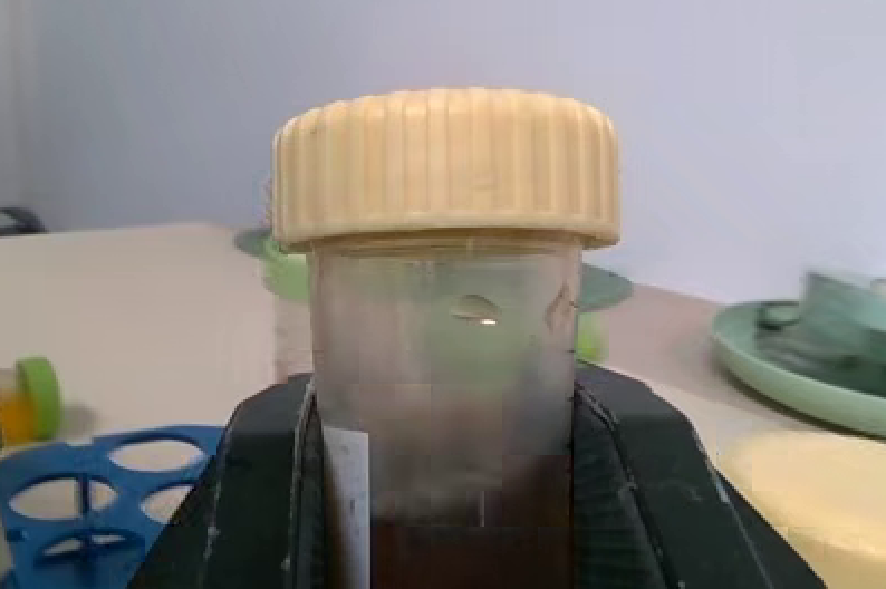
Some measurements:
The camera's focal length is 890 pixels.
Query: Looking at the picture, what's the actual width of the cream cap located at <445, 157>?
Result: 11 mm.
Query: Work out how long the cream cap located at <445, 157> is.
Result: 32 mm.
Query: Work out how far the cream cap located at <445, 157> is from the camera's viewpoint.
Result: 73 mm.
